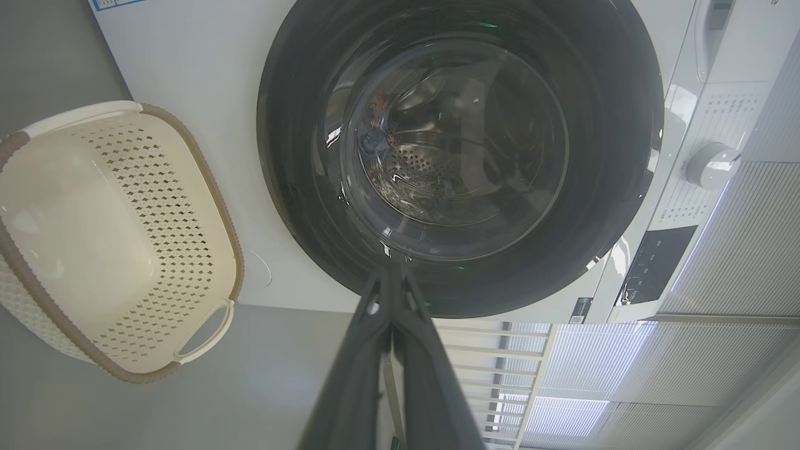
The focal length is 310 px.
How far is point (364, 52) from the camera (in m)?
0.328
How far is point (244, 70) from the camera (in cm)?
37.1
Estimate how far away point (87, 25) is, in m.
0.372
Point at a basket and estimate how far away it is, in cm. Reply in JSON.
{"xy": [120, 263], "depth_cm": 42.0}
